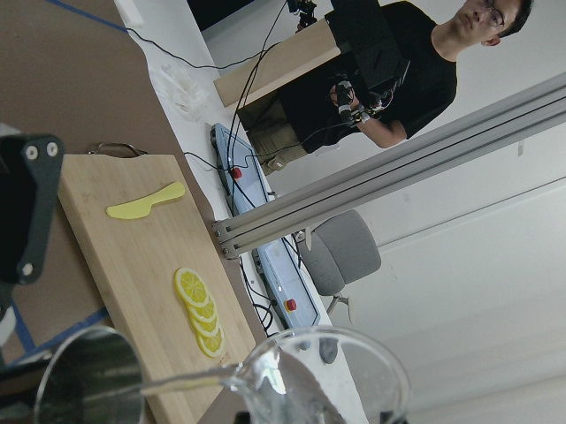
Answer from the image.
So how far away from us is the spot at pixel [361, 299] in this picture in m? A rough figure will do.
2.7 meters
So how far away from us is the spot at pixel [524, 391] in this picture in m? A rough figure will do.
2.2 meters
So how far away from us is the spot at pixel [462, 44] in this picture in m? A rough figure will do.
1.5 meters
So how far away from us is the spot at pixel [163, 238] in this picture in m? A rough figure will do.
0.5 meters
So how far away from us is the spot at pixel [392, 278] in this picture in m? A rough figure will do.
2.6 meters
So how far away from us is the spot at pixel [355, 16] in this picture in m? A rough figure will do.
1.2 meters
